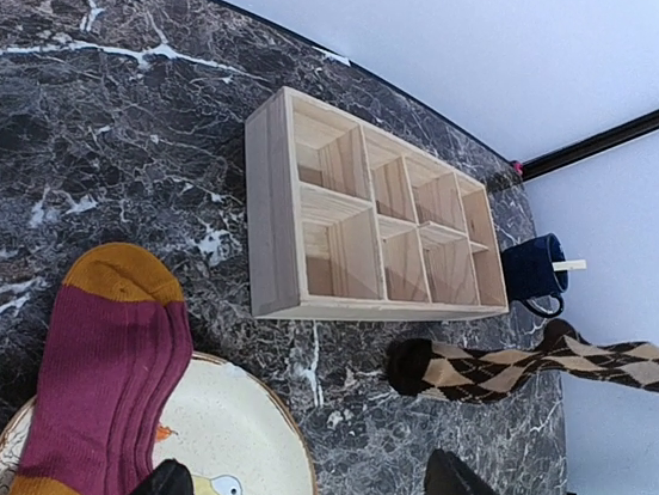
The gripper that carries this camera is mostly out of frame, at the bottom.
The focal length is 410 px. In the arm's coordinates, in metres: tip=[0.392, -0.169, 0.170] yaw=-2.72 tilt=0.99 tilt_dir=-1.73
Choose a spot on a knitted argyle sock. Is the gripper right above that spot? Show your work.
Knitted argyle sock: at (117, 348)
Where the gripper would land: (137, 434)
Gap right in the image ≈ -0.017 m
Gap up in the image ≈ 0.044 m
Image right, in the arm's axes = (cos(yaw), sin(yaw)) = (cos(-2.72), sin(-2.72)) = (-0.912, -0.409)
Image up, in the arm's axes = (-sin(yaw), cos(yaw)) = (0.409, -0.912)
Move = gap right × image right + gap up × image up = -0.017 × (-0.912, -0.409) + 0.044 × (0.409, -0.912) = (0.034, -0.033) m
Target = tip + move = (0.392, -0.169) + (0.034, -0.033) = (0.426, -0.202) m
Distance to move = √(0.034² + (-0.033)²) = 0.047 m
Lined up (within 0.02 m)? 0.047 ≥ 0.02, so no
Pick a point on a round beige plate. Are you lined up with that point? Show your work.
Round beige plate: at (227, 427)
Where the gripper would land: (137, 434)
Gap right in the image ≈ 0.058 m
Gap up in the image ≈ 0.005 m
Image right, in the arm's axes = (cos(yaw), sin(yaw)) = (cos(-2.72), sin(-2.72)) = (-0.912, -0.409)
Image up, in the arm's axes = (-sin(yaw), cos(yaw)) = (0.409, -0.912)
Move = gap right × image right + gap up × image up = 0.058 × (-0.912, -0.409) + 0.005 × (0.409, -0.912) = (-0.051, -0.028) m
Target = tip + move = (0.392, -0.169) + (-0.051, -0.028) = (0.341, -0.197) m
Distance to move = √((-0.051)² + (-0.028)²) = 0.058 m
Lined up (within 0.02 m)? 0.058 ≥ 0.02, so no
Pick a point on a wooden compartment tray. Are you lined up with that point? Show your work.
Wooden compartment tray: at (370, 230)
Where the gripper would land: (137, 434)
Gap right in the image ≈ 0.151 m
Gap up in the image ≈ 0.144 m
Image right, in the arm's axes = (cos(yaw), sin(yaw)) = (cos(-2.72), sin(-2.72)) = (-0.912, -0.409)
Image up, in the arm's axes = (-sin(yaw), cos(yaw)) = (0.409, -0.912)
Move = gap right × image right + gap up × image up = 0.151 × (-0.912, -0.409) + 0.144 × (0.409, -0.912) = (-0.079, -0.193) m
Target = tip + move = (0.392, -0.169) + (-0.079, -0.193) = (0.313, -0.362) m
Distance to move = √((-0.079)² + (-0.193)²) = 0.209 m
Lined up (within 0.02 m)? 0.209 ≥ 0.02, so no
